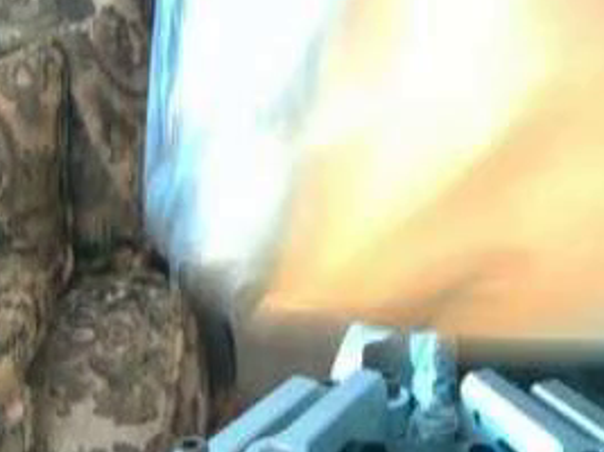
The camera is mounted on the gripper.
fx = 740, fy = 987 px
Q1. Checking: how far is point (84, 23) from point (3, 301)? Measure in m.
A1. They're about 0.263 meters apart.

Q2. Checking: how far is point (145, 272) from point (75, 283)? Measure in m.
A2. They're about 0.083 meters apart.

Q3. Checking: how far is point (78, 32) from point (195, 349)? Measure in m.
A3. They're about 0.319 meters apart.

